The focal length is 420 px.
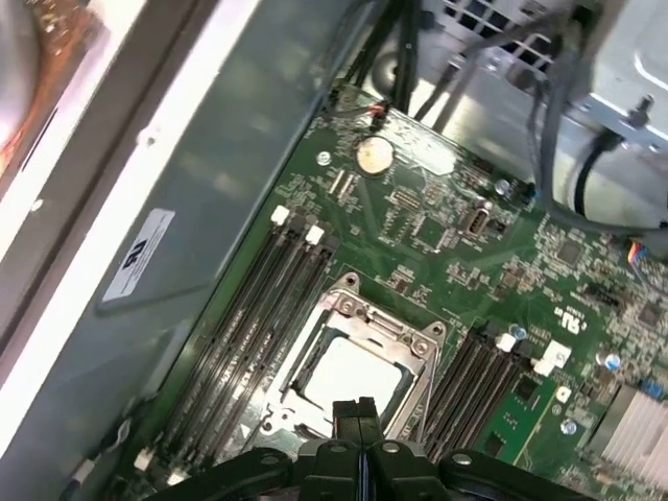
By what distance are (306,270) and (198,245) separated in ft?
0.239

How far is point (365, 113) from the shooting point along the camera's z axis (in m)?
0.229

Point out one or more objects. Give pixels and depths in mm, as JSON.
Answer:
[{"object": "cpu cover", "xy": [382, 317], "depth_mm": 225}]

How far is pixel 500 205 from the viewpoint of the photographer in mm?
232

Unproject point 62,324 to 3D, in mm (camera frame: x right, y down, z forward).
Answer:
(-54, 14, 81)

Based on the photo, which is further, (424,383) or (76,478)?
(424,383)

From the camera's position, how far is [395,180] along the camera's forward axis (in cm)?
23.1

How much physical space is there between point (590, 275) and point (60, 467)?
0.271 metres

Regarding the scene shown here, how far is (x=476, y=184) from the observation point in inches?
9.10

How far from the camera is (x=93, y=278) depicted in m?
0.081

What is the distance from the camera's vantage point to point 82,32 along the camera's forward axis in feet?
0.807

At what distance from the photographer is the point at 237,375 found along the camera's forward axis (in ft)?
0.753

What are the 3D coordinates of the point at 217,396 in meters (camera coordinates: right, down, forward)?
(-0.063, 0.078, 0.229)

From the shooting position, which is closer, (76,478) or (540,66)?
(76,478)

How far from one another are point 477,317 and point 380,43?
170 millimetres

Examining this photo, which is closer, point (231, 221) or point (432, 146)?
point (231, 221)

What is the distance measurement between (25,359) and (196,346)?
0.153m

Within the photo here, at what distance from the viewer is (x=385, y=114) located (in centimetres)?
21.9
